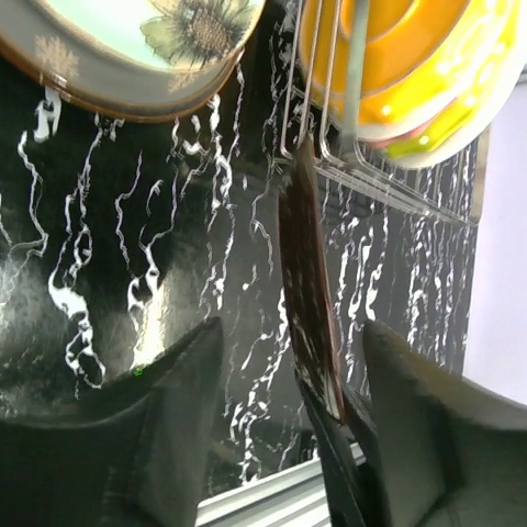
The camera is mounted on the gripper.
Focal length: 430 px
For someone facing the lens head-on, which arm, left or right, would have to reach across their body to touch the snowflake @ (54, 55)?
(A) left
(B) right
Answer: (A)
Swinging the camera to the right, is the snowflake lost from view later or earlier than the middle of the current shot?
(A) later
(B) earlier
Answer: (B)
